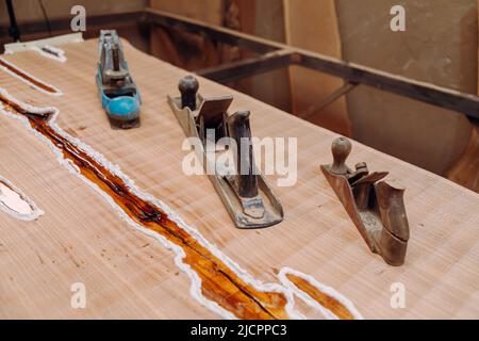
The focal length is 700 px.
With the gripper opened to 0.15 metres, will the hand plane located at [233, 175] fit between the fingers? yes
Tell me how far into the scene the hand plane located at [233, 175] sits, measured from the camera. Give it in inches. 43.4
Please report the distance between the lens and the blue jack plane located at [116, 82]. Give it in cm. 129.9
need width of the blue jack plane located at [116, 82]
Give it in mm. 65
